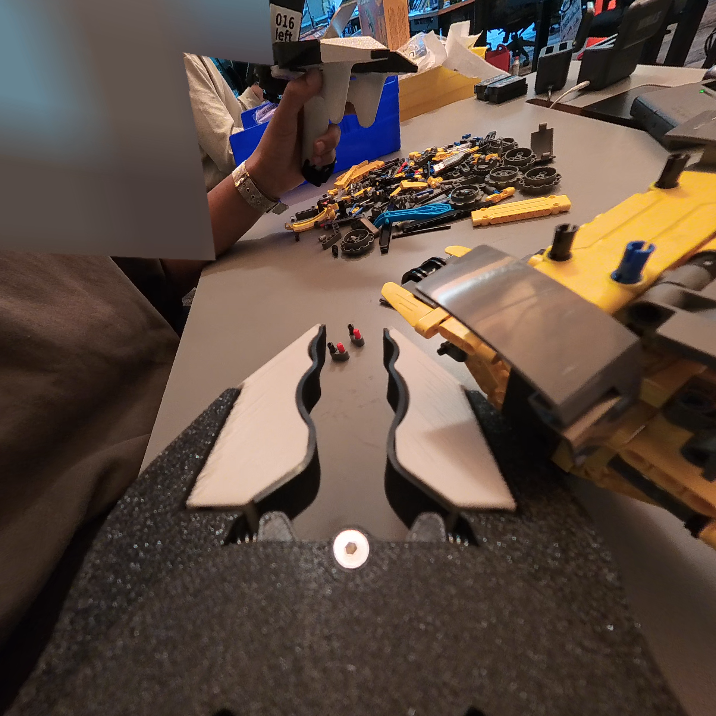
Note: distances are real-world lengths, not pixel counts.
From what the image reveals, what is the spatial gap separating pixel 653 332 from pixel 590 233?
0.037 m

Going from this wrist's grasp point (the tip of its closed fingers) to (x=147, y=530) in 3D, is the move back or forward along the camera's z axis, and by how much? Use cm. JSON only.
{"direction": "back", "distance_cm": 9.4}

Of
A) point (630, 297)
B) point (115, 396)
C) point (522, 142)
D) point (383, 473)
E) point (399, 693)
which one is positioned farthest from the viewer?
point (522, 142)

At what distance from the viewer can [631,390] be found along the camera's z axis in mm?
64

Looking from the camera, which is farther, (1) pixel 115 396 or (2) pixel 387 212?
(2) pixel 387 212

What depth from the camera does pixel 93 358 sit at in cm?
25.1

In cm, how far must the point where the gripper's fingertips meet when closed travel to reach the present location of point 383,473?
8.9

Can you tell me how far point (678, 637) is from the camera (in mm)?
112

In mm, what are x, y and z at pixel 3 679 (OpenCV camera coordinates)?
(-199, 180, 169)

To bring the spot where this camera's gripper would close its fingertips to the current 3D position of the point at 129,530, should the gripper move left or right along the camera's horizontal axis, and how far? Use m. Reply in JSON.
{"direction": "left", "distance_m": 0.044}

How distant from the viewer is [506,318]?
6.4 cm

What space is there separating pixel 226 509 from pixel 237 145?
22.94 inches

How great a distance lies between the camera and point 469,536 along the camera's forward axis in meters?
0.062

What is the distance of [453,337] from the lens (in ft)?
0.461

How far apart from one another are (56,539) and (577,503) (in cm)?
28.0

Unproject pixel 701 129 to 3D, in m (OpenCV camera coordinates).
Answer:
(0.116, -0.077, 0.101)

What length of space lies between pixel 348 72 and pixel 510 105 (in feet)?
1.387

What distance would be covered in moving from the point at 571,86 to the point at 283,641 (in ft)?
2.590

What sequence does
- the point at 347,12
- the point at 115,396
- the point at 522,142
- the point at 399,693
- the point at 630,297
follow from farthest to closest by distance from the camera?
the point at 347,12 → the point at 522,142 → the point at 115,396 → the point at 630,297 → the point at 399,693

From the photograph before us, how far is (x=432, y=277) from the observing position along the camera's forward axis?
7.6cm

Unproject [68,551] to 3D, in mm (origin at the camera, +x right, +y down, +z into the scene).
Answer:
(-190, 127, 197)

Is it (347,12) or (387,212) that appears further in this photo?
(347,12)

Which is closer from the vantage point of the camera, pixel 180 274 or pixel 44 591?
pixel 44 591

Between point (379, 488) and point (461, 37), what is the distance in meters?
0.889

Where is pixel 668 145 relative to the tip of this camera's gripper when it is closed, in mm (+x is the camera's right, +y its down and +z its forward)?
(325, -208, 162)

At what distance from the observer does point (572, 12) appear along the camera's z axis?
2316 millimetres

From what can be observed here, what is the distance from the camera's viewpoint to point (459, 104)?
24.24 inches
